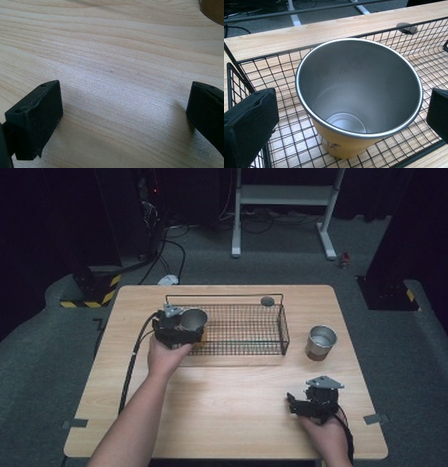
> Camera-to-spot at pixel [400, 126] range, in inches? No need to be exact.
about 3 inches
> Camera-to-steel cup at [356, 94] range, in inches? No need to be exact.
about 7 inches
> Camera-to-spot at pixel [229, 42] range, in inches? No need to be exact.
about 11 inches
> Camera-to-spot at pixel [225, 87] range, in inches? No need to be exact.
about 9 inches
> Camera-to-spot at pixel [322, 14] range, in inches? No need to be exact.
about 62 inches
> Camera-to-spot at pixel [344, 122] range, in inches? No need to be exact.
about 8 inches
> Which is nearer to the camera, would you say: the spot at pixel [362, 10] or the spot at pixel [325, 41]?
the spot at pixel [325, 41]
> The steel cup at [356, 94] to the spot at pixel [325, 41], how far, in inches? No need to be exact.
about 7 inches
